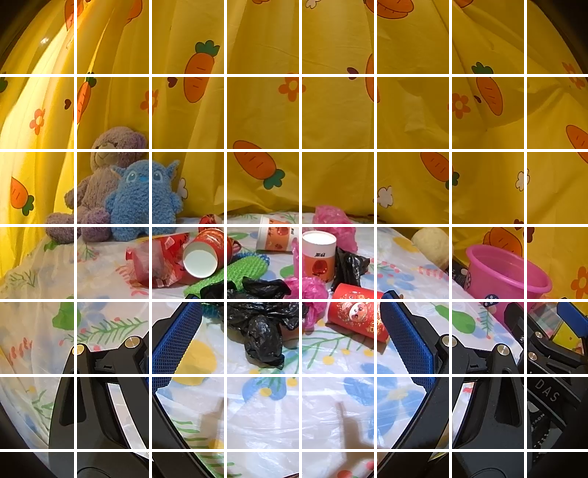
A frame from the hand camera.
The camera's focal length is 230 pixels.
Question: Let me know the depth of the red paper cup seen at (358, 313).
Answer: 0.236 meters

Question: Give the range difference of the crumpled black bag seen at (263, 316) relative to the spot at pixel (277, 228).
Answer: -0.215 meters

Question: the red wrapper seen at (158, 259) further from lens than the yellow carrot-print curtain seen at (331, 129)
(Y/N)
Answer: N

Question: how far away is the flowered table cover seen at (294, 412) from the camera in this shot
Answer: 0.157 meters

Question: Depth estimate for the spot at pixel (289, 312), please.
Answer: 0.242 meters

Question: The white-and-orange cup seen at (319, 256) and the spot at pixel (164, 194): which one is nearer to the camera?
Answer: The white-and-orange cup seen at (319, 256)

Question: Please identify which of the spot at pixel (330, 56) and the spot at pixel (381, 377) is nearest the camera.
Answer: The spot at pixel (381, 377)

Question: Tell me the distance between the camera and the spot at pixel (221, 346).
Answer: 0.223 meters

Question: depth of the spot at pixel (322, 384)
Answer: 0.188 meters

